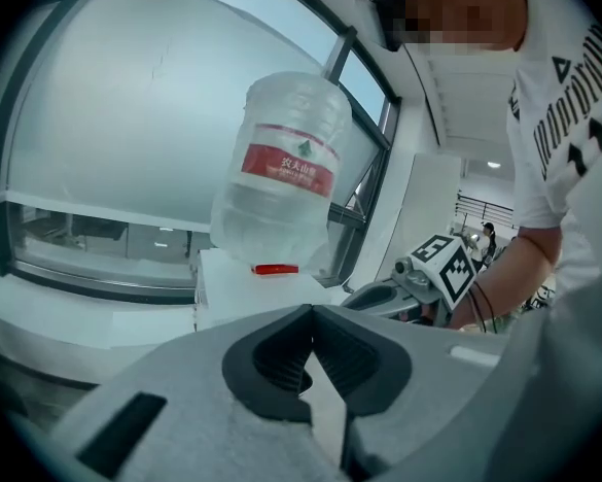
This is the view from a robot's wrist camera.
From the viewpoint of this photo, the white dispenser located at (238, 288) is 12.0 inches away.
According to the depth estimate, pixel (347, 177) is 51.1 inches from the camera.
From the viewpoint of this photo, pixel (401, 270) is 8.0 inches away.
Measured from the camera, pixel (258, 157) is 10.1 inches away.
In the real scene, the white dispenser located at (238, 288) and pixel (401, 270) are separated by 11.8 inches, point to point.
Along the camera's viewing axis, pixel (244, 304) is 10.7 inches out.
